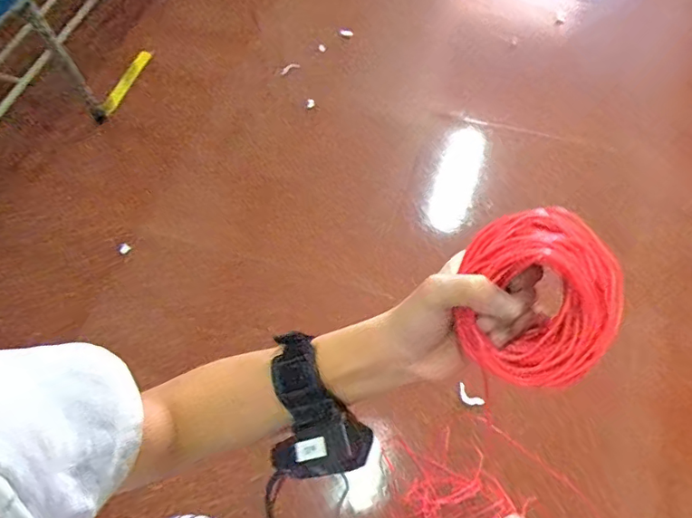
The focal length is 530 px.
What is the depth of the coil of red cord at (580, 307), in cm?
30.9
